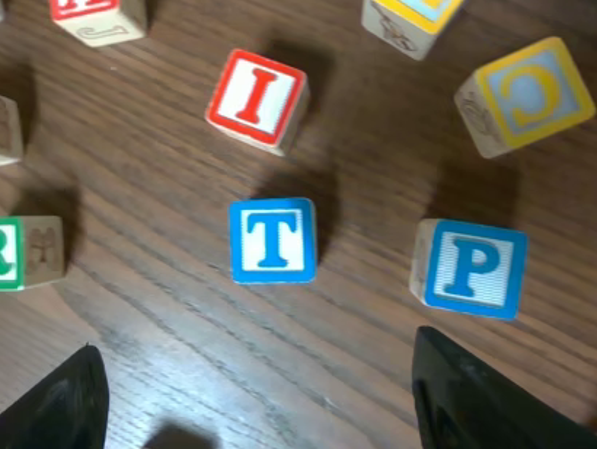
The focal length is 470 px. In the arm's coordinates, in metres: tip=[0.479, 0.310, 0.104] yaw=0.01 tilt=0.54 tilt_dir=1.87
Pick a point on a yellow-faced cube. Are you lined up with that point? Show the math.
Yellow-faced cube: pixel (523, 99)
Spot straight below the gripper: (290, 309)
Gap right in the picture ≈ 0.081 m
Gap up in the picture ≈ 0.075 m
Picture right, in the arm's axes = (cos(yaw), sin(yaw)) = (cos(0.01), sin(0.01)) = (1.000, 0.010)
Picture up, in the arm's axes = (-sin(yaw), cos(yaw)) = (-0.010, 1.000)
Move = gap right * picture right + gap up * picture up = 0.081 * (1.000, 0.010) + 0.075 * (-0.010, 1.000) = (0.080, 0.076) m
Goal = tip + move = (0.479, 0.310) + (0.080, 0.076) = (0.559, 0.386) m
Distance to move = sqrt(0.080^2 + 0.076^2) = 0.110 m
Lined up (within 0.02 m)? 0.110 >= 0.02, so no
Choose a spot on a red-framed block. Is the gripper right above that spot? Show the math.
Red-framed block: pixel (258, 104)
Spot straight below the gripper: (290, 309)
Gap right in the picture ≈ -0.008 m
Gap up in the picture ≈ 0.078 m
Picture right, in the arm's axes = (cos(yaw), sin(yaw)) = (cos(0.01), sin(0.01)) = (1.000, 0.010)
Picture up, in the arm's axes = (-sin(yaw), cos(yaw)) = (-0.010, 1.000)
Move = gap right * picture right + gap up * picture up = -0.008 * (1.000, 0.010) + 0.078 * (-0.010, 1.000) = (-0.009, 0.078) m
Goal = tip + move = (0.479, 0.310) + (-0.009, 0.078) = (0.470, 0.388) m
Distance to move = sqrt((-0.009)^2 + 0.078^2) = 0.079 m
Lined up (within 0.02 m)? 0.079 >= 0.02, so no
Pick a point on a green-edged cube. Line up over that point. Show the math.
Green-edged cube: pixel (9, 245)
Spot straight below the gripper: (290, 309)
Gap right in the picture ≈ -0.111 m
Gap up in the picture ≈ 0.027 m
Picture right, in the arm's axes = (cos(yaw), sin(yaw)) = (cos(0.01), sin(0.01)) = (1.000, 0.010)
Picture up, in the arm's axes = (-sin(yaw), cos(yaw)) = (-0.010, 1.000)
Move = gap right * picture right + gap up * picture up = -0.111 * (1.000, 0.010) + 0.027 * (-0.010, 1.000) = (-0.111, 0.026) m
Goal = tip + move = (0.479, 0.310) + (-0.111, 0.026) = (0.368, 0.336) m
Distance to move = sqrt((-0.111)^2 + 0.026^2) = 0.114 m
Lined up already (within 0.02 m)? 0.114 >= 0.02, so no
